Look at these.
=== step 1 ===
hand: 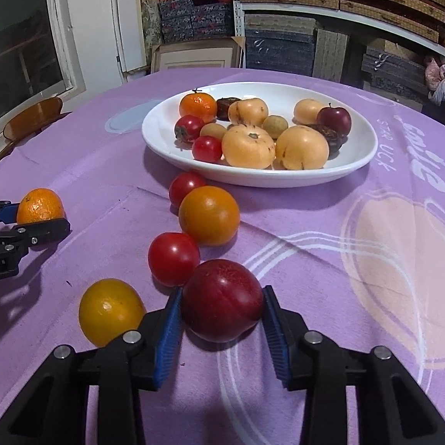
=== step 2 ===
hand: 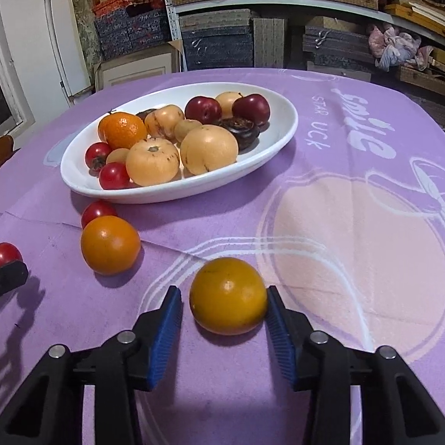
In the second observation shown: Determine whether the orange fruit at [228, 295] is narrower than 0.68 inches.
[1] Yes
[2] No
[2] No
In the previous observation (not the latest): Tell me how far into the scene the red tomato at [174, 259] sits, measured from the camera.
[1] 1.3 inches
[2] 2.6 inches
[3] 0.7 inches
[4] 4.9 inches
[4] 4.9 inches
